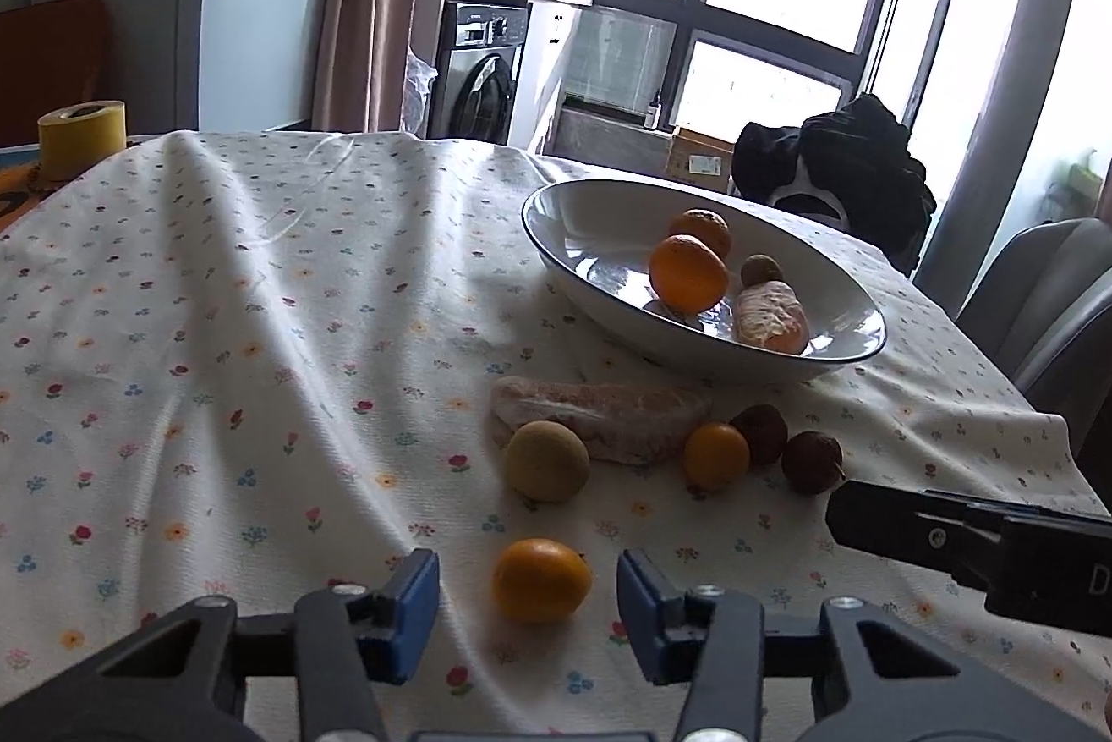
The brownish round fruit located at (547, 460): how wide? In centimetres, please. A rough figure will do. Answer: 3 cm
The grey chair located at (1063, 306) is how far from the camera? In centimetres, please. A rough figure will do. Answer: 83 cm
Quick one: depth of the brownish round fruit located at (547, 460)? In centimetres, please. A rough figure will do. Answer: 20 cm
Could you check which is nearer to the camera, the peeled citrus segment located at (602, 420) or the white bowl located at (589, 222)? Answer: the peeled citrus segment
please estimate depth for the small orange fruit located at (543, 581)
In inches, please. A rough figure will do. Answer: 6 in
